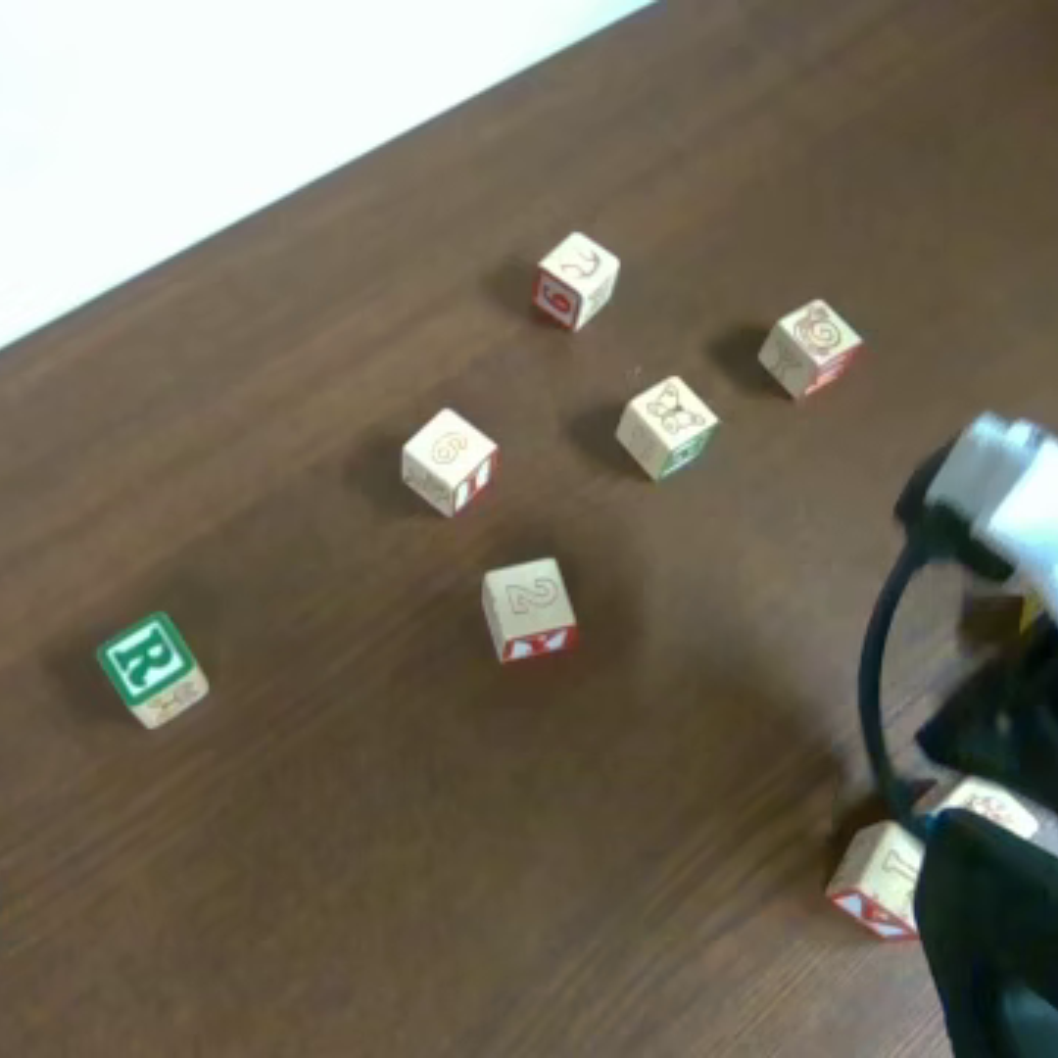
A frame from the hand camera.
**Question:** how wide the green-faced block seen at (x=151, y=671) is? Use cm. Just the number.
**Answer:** 3.1

